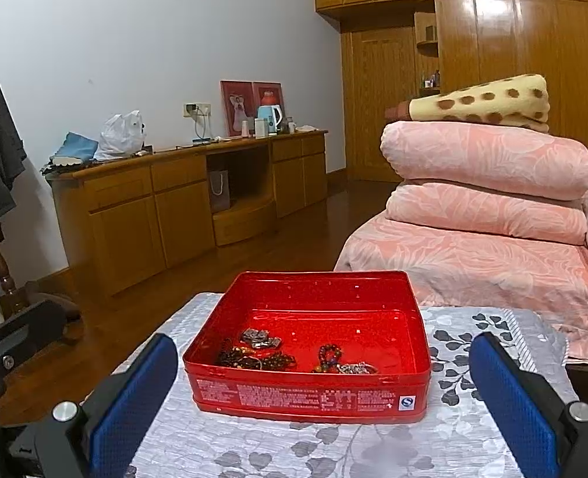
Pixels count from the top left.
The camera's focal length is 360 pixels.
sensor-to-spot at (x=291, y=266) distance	193 cm
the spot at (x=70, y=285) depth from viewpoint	175 cm
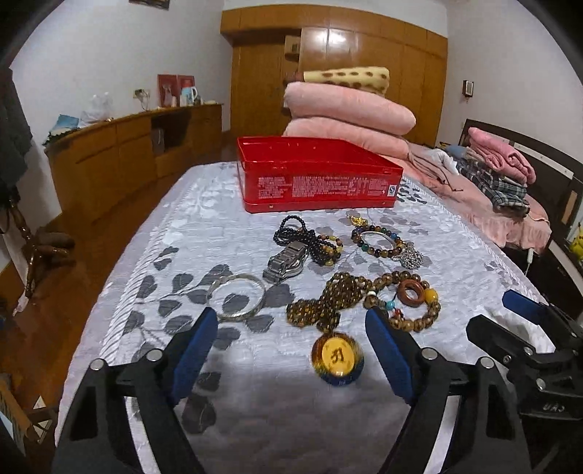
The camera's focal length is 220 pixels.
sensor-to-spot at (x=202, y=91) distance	246 cm
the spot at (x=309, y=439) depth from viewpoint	9 cm
